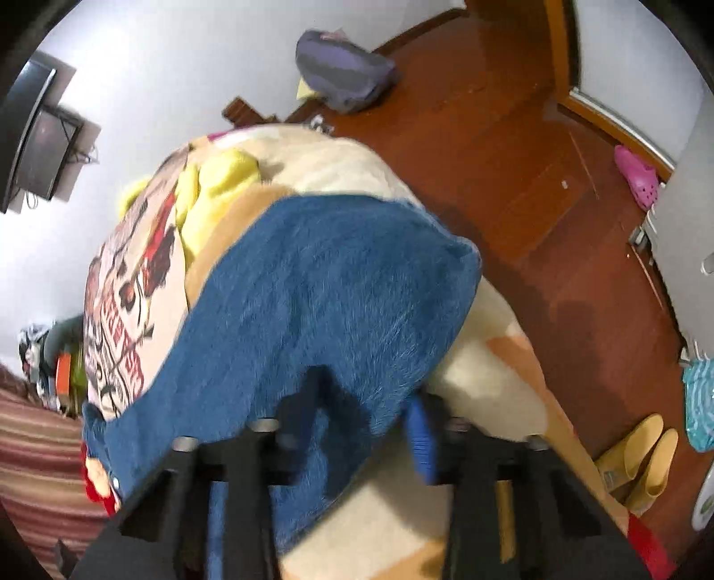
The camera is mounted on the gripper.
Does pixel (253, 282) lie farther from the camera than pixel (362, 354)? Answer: Yep
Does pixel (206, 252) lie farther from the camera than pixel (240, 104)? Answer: Nope
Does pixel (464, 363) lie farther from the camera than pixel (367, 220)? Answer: Nope
